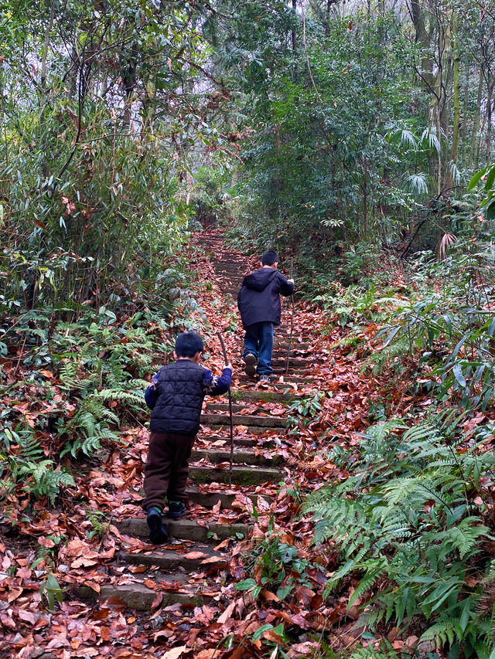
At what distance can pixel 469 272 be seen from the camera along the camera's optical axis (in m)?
6.07

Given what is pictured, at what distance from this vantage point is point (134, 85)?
8.10 metres

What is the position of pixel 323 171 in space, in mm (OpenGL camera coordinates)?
(1703, 3528, -11242)

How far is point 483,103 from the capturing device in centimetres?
1582

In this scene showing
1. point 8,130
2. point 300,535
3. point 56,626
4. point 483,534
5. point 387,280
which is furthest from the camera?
point 387,280

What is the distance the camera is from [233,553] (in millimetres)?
3883

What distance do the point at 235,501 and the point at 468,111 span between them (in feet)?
48.0

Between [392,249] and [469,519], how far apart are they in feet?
31.6

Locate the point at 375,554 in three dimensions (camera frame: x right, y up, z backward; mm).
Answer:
(775, -1362, -3043)

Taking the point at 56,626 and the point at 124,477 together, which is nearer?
the point at 56,626

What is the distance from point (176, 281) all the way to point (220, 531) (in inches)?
207

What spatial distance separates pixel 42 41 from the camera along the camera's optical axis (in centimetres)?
817

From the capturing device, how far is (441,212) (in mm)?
11414

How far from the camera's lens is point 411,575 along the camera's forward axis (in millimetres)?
2766

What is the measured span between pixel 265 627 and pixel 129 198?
5.75 meters

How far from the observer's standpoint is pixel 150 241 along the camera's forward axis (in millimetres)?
8000

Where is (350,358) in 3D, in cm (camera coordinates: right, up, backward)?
(151, -43, -735)

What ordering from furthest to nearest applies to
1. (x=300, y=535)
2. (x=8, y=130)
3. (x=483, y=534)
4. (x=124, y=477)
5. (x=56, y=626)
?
(x=8, y=130) → (x=124, y=477) → (x=300, y=535) → (x=56, y=626) → (x=483, y=534)

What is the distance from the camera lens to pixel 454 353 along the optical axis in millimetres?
2982

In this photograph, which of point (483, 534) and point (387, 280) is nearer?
point (483, 534)

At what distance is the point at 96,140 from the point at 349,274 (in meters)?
5.93

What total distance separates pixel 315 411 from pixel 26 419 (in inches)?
121
